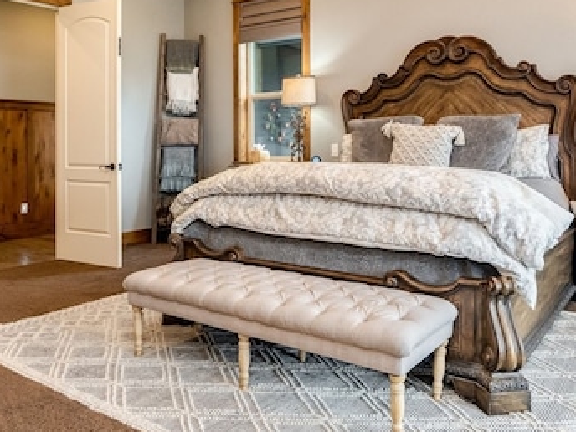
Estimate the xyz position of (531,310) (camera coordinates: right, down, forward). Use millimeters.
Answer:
(1145, 432, 2488)

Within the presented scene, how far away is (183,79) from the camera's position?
594 cm

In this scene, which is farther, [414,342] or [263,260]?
[263,260]

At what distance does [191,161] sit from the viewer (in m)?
6.07

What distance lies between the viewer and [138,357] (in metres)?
2.68

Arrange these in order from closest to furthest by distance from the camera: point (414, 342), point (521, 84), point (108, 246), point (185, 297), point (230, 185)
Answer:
point (414, 342) < point (185, 297) < point (230, 185) < point (521, 84) < point (108, 246)

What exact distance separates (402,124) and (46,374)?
2707mm

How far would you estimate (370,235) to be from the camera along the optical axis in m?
2.38

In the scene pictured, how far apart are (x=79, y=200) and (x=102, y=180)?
1.25 ft

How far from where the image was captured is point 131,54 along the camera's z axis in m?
5.68

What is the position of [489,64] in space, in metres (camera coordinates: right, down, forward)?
(1.63, -1.22, 4.04)

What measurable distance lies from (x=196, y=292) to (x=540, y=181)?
245 centimetres

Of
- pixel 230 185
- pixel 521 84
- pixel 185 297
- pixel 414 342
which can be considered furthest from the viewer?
pixel 521 84

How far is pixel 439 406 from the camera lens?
213 cm

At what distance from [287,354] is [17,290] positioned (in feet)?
7.91

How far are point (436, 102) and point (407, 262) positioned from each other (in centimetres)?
236

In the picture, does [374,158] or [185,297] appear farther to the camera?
[374,158]

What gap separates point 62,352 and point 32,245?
381 cm

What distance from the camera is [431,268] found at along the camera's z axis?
2284mm

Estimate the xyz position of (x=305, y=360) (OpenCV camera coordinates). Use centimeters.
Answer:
(9, 67, 260)

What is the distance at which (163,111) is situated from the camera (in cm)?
595

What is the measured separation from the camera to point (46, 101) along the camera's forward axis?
674 cm

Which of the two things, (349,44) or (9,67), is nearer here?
(349,44)
